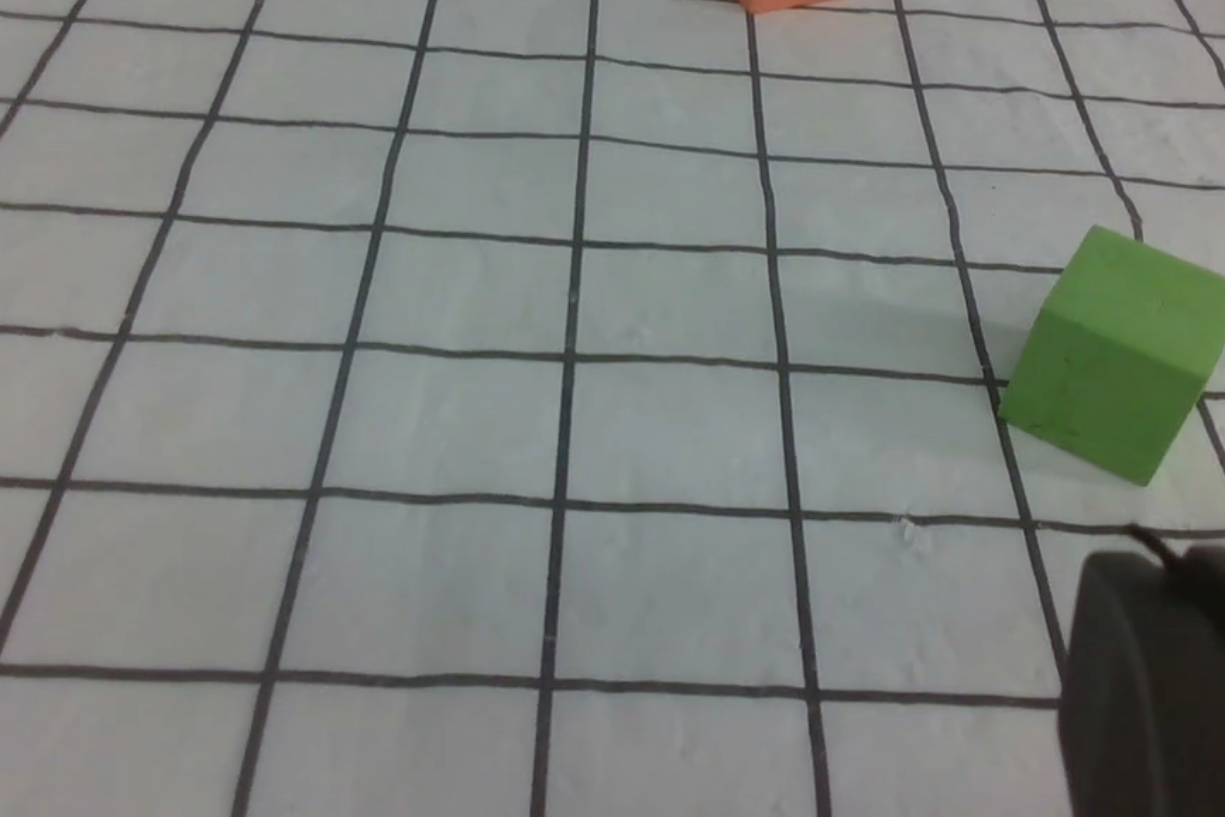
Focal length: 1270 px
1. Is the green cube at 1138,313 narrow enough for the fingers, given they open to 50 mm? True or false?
true
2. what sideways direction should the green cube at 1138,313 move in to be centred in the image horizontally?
left
